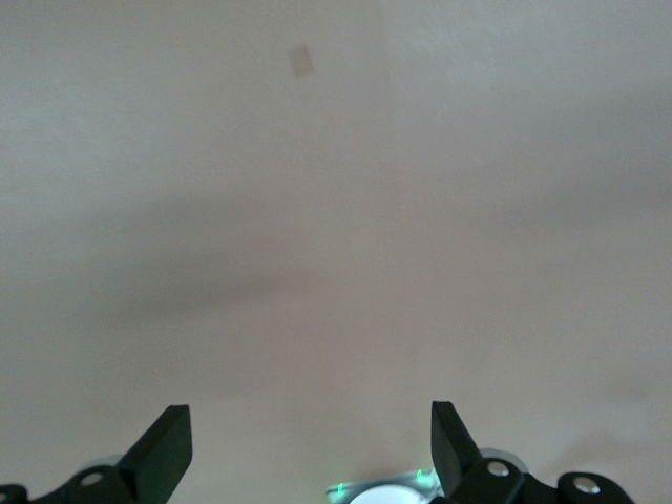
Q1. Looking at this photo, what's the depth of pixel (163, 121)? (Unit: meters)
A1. 0.474 meters.

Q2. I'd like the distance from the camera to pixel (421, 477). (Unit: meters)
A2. 0.690 meters.

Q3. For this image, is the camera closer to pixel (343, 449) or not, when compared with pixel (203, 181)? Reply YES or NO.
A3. NO.

